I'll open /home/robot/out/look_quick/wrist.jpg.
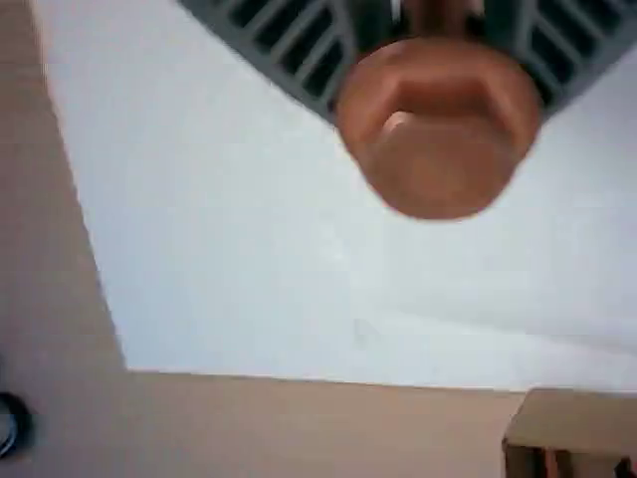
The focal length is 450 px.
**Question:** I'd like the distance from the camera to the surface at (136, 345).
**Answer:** 29.5 cm

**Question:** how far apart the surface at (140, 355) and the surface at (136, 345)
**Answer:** 0.6 cm

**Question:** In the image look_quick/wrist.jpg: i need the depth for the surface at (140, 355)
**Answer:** 29.6 cm

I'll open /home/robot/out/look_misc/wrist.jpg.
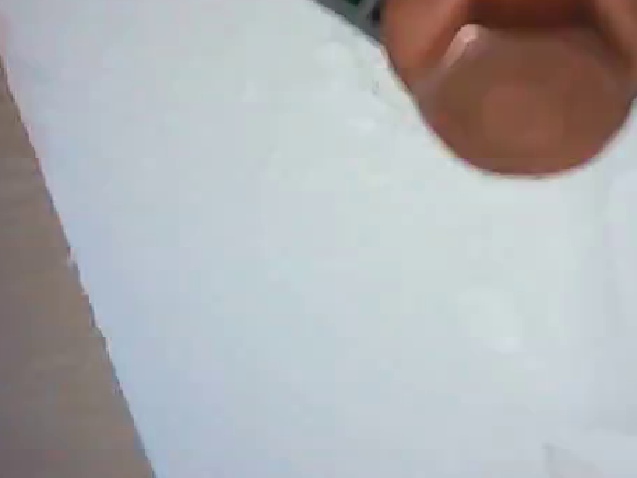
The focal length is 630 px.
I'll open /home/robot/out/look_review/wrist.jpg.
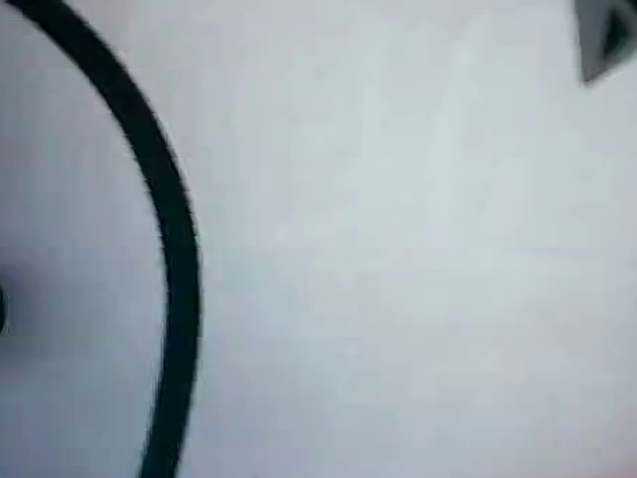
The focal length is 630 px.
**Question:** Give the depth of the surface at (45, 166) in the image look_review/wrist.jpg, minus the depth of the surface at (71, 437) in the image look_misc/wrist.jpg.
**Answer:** 5.8 cm

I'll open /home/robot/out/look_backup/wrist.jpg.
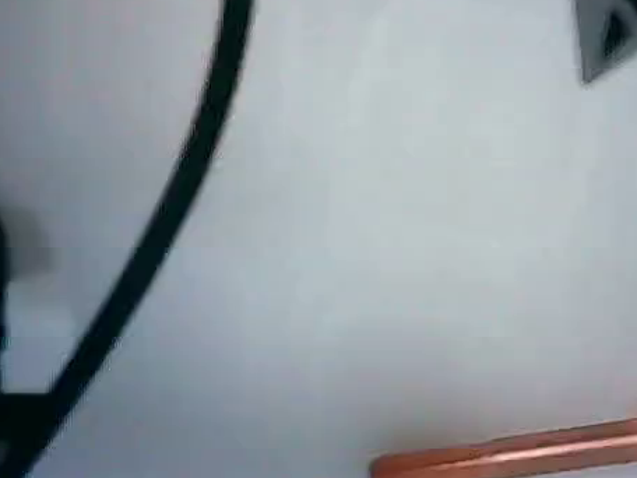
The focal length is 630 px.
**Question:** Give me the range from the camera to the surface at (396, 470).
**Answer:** 28.5 cm

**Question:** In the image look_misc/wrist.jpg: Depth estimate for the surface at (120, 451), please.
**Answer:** 21.0 cm

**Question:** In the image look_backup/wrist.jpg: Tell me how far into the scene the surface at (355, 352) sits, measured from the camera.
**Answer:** 29.6 cm

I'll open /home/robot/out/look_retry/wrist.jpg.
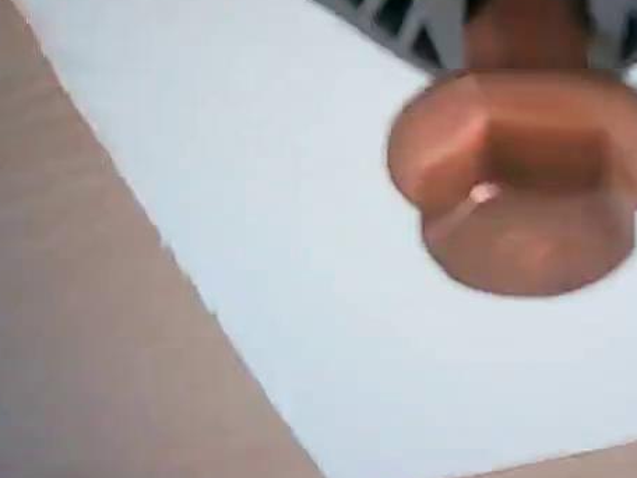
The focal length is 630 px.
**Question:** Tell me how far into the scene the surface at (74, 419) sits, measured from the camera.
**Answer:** 24.1 cm

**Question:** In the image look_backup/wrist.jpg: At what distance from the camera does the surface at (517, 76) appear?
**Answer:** 30.2 cm

